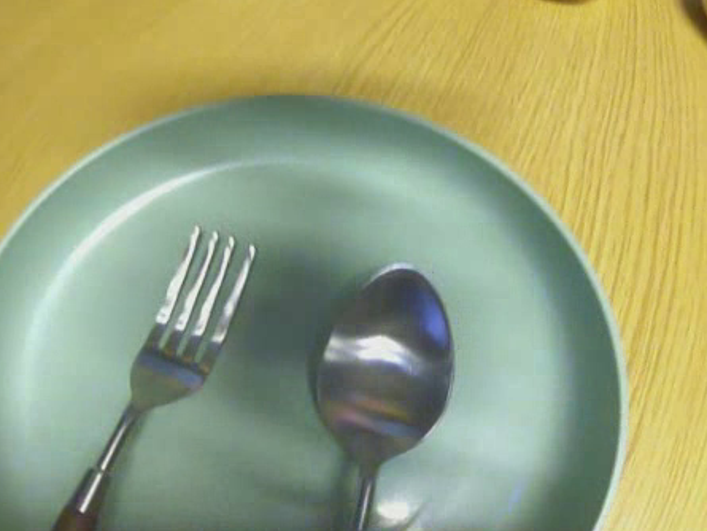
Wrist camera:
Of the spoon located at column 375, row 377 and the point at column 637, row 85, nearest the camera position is the spoon located at column 375, row 377.
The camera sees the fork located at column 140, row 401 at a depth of 5.6 in.
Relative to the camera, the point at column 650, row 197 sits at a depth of 7.5 in.
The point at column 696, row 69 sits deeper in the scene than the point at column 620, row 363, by 4.3 in.
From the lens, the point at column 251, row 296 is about 6.3 in away.
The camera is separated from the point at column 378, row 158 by 6.9 in.
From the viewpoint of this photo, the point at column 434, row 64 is 8.6 in away.
